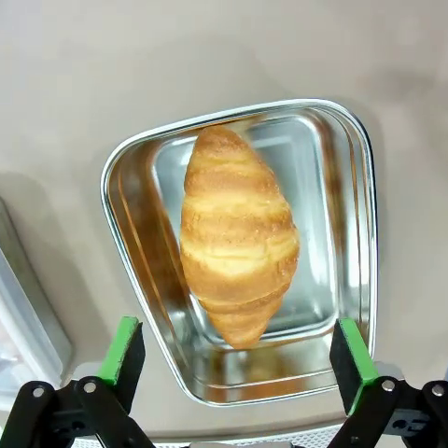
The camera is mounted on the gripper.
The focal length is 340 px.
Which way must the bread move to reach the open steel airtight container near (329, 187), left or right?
Right.

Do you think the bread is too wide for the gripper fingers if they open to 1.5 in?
Yes.

